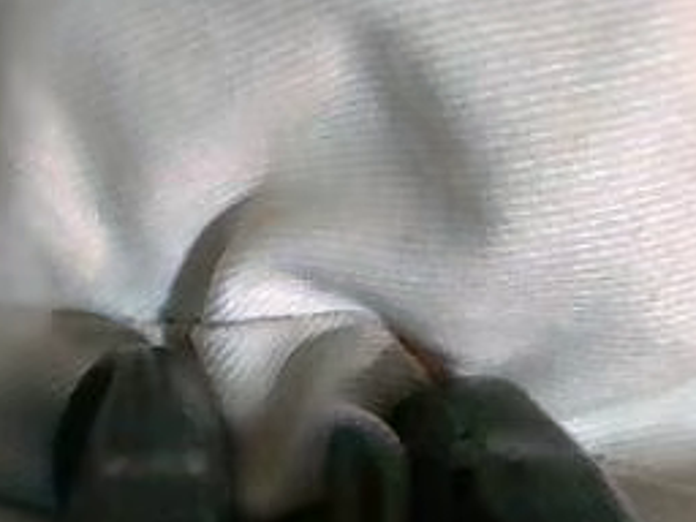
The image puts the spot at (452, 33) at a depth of 0.084 metres.
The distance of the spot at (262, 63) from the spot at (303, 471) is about 0.033 metres.
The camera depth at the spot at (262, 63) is 0.087 metres.
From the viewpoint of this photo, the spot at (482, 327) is 0.091 metres away.
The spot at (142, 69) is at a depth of 0.086 metres.
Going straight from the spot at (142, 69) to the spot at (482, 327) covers 0.034 metres.
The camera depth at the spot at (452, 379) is 0.093 metres.
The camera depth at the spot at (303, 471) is 0.090 metres.
